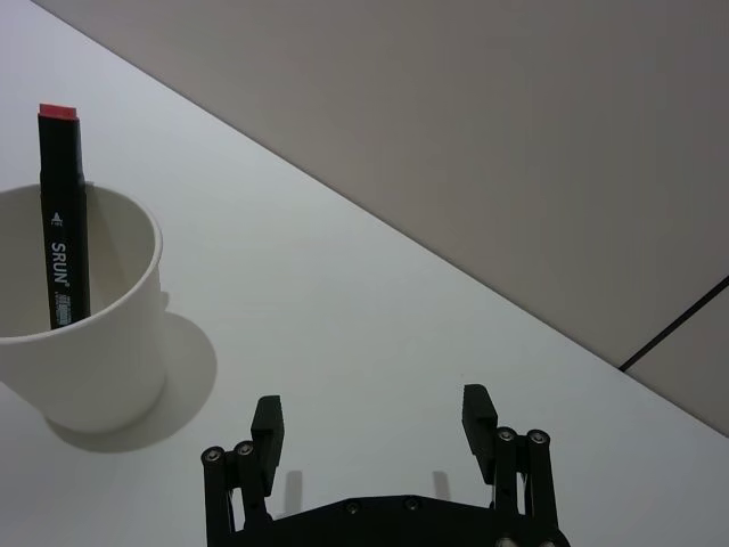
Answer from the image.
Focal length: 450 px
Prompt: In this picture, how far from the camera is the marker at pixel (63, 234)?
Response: 19.5 centimeters

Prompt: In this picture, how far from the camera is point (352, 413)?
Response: 29.0 centimeters

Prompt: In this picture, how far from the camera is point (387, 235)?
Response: 37.4 centimeters

